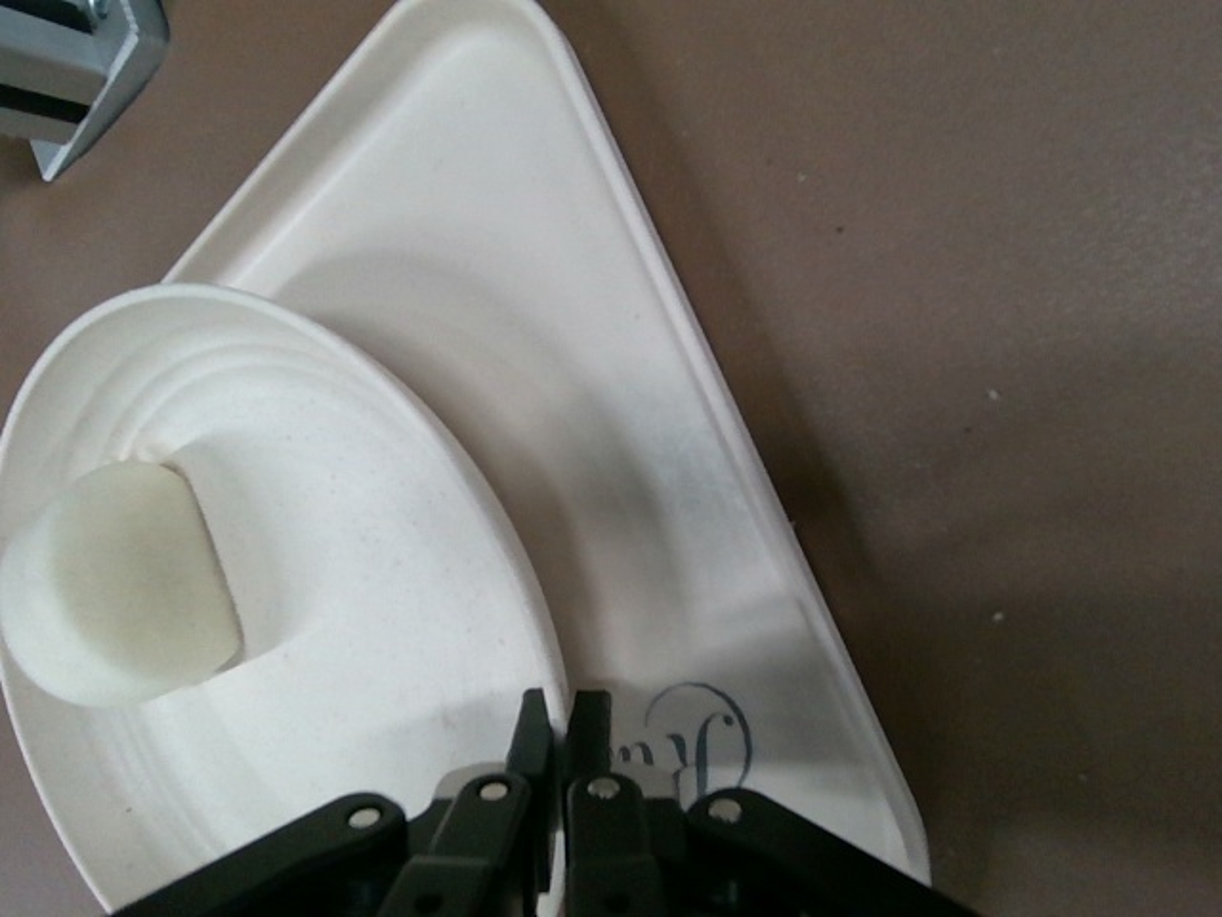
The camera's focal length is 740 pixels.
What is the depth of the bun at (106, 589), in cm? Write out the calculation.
Physical span ≈ 5.8 cm
Edge pixels: (69, 486), (147, 702)
Apparent span = √((147 − 69)² + (702 − 486)²) = 230 px
Depth = focal length × physical span ÷ apparent span = 740 × 5.8 ÷ 230 = 18.7 cm
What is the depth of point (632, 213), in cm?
15.0
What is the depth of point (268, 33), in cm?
20.8
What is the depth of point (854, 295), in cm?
13.3
